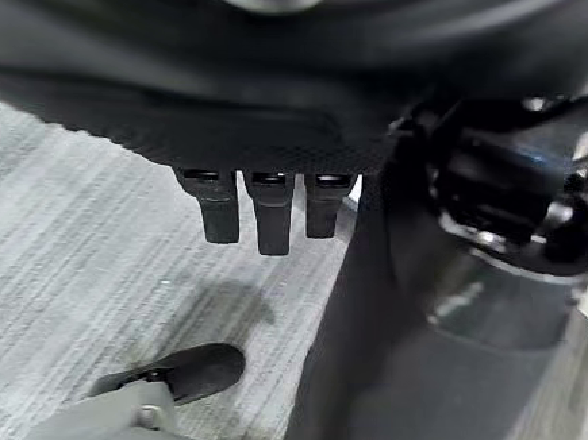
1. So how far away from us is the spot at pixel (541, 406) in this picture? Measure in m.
0.732
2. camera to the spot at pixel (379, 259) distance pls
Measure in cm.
7.1
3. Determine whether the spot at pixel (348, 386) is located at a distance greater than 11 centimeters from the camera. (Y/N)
N
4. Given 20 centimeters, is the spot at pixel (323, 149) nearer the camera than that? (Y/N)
Y
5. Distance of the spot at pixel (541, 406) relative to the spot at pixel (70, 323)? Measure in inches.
32.2
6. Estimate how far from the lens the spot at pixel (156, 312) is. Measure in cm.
59.4
